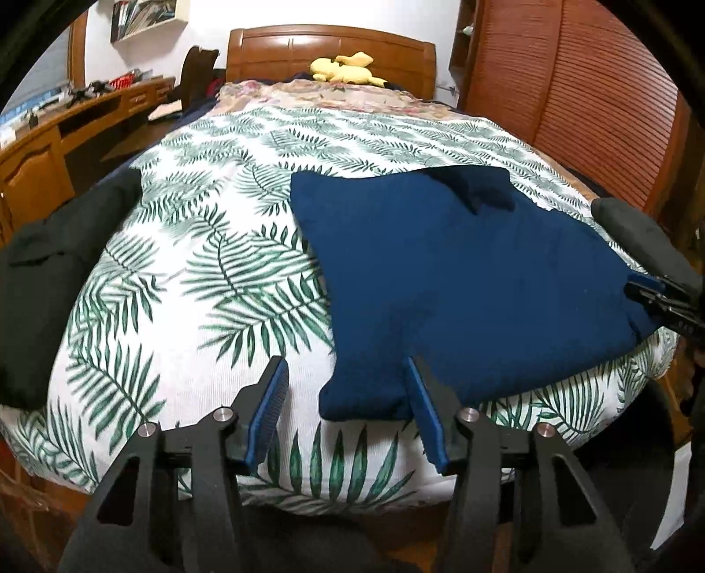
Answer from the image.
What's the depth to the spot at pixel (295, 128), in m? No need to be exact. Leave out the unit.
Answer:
0.53
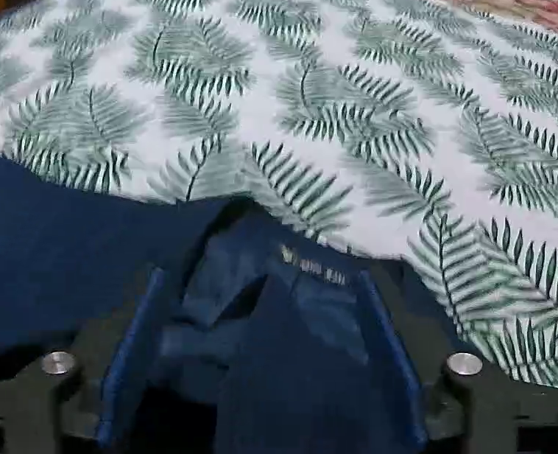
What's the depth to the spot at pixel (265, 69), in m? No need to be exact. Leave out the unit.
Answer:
0.48
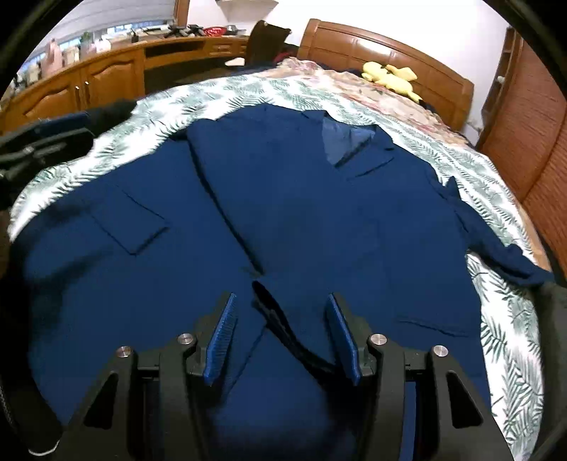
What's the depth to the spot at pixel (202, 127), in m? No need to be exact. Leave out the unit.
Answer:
0.33
